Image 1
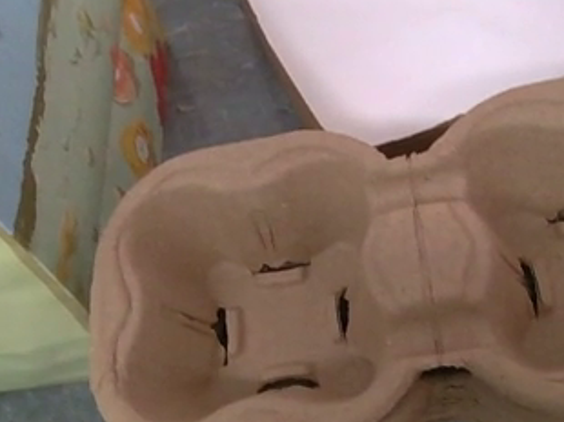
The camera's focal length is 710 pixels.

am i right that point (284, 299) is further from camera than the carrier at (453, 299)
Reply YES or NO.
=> YES.
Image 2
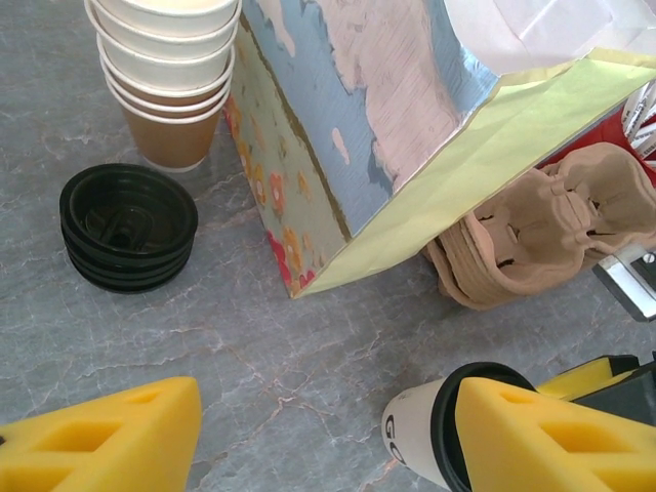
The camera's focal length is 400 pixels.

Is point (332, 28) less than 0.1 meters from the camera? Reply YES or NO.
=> NO.
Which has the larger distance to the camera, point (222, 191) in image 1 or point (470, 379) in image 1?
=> Point (222, 191) in image 1.
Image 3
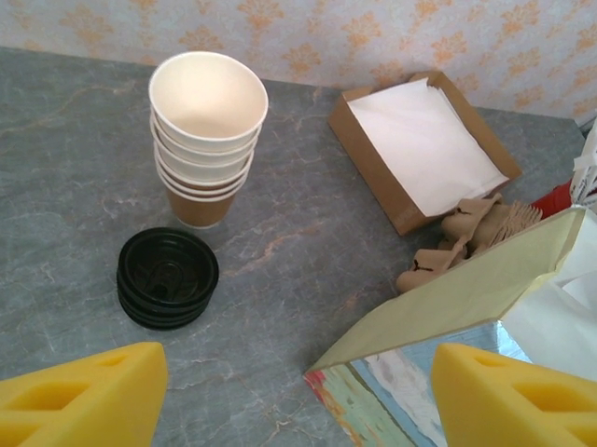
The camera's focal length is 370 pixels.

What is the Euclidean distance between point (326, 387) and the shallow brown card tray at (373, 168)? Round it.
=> 0.28 meters.
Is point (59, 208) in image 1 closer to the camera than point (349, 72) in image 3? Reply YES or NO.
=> YES.
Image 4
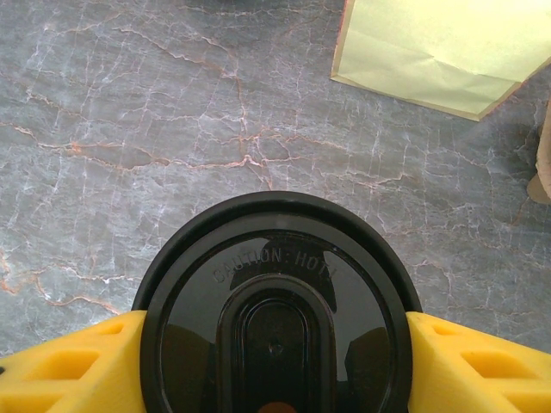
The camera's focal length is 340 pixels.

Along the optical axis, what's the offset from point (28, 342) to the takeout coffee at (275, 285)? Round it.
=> -0.13 meters.
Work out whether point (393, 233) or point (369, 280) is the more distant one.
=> Point (393, 233).
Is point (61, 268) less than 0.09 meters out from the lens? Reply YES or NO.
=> NO.
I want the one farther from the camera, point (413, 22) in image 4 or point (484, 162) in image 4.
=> Point (484, 162) in image 4.
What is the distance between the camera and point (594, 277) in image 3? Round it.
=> 0.22 meters.
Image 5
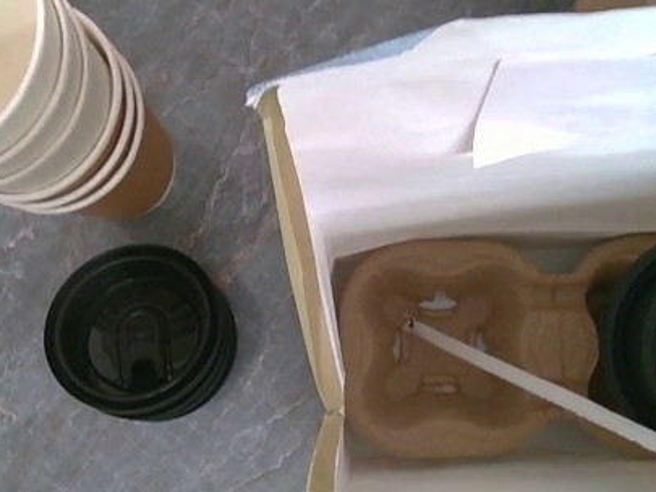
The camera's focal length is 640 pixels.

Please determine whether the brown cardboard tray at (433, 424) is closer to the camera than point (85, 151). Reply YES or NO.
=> NO.
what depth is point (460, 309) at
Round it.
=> 0.35 meters.
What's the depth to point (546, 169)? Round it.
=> 0.18 meters.
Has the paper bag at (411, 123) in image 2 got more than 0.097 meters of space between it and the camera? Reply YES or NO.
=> YES.
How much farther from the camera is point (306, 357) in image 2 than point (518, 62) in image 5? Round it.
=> 0.23 meters.
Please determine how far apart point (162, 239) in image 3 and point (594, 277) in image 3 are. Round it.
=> 0.34 meters.
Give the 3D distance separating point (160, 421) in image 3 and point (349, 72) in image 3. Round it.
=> 0.52 meters.
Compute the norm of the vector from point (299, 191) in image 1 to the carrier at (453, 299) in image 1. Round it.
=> 0.07 meters.
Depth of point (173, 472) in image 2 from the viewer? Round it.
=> 0.08 meters.
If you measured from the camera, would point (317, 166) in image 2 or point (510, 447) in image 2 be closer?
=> Point (510, 447) in image 2.
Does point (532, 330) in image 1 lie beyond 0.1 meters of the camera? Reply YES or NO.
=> YES.
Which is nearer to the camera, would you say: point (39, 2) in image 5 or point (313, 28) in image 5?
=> Point (39, 2) in image 5.
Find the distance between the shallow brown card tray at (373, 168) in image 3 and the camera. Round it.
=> 0.49 meters.
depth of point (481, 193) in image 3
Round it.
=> 0.52 meters.
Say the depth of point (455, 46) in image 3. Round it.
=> 0.54 meters.
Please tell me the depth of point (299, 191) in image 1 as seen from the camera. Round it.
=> 0.24 meters.
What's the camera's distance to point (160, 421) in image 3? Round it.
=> 0.33 meters.
